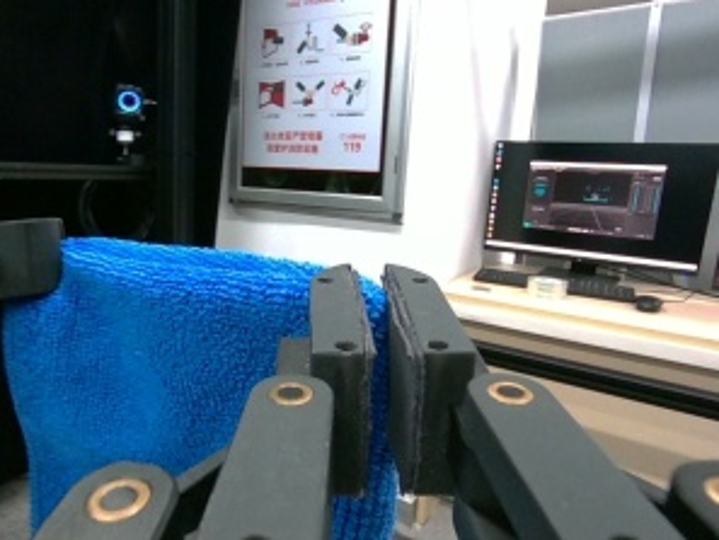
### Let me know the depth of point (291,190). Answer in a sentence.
The depth is 1.62 metres.

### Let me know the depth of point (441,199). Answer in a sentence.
The depth is 1.52 metres.

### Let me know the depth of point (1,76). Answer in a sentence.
The depth is 1.16 metres.

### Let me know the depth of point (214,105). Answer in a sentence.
The depth is 1.43 metres.

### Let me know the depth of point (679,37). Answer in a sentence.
The depth is 1.66 metres.

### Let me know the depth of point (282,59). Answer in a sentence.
The depth is 1.58 metres.

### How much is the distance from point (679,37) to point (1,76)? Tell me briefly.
About 1.87 metres.

